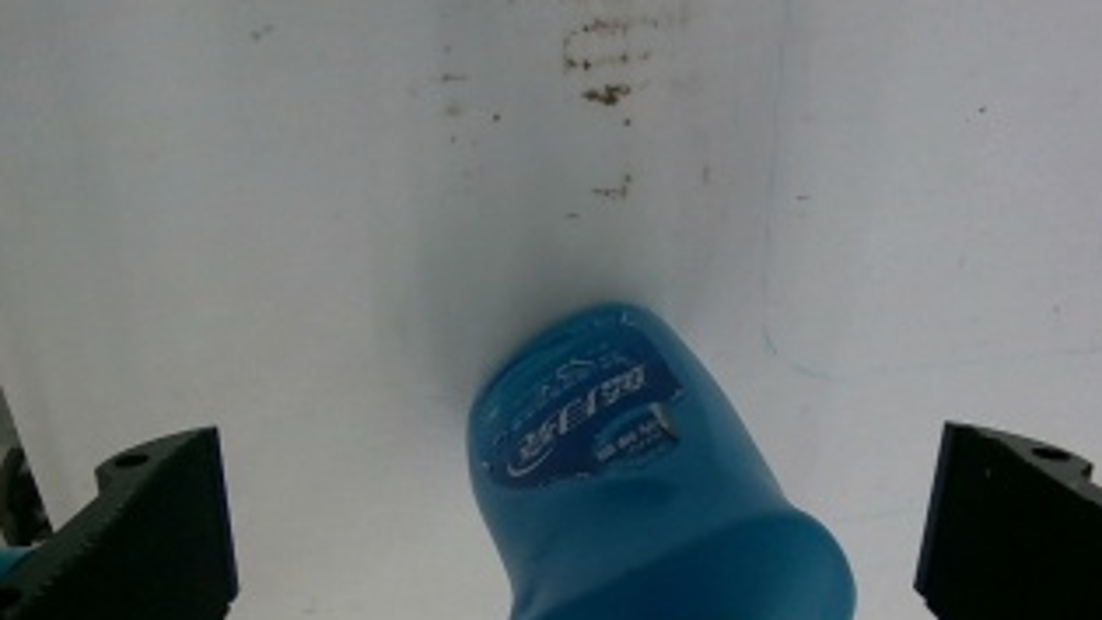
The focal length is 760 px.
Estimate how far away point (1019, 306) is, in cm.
31.4
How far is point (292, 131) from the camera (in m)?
0.27
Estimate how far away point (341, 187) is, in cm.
27.4
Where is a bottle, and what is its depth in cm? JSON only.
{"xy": [680, 579], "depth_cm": 15.3}
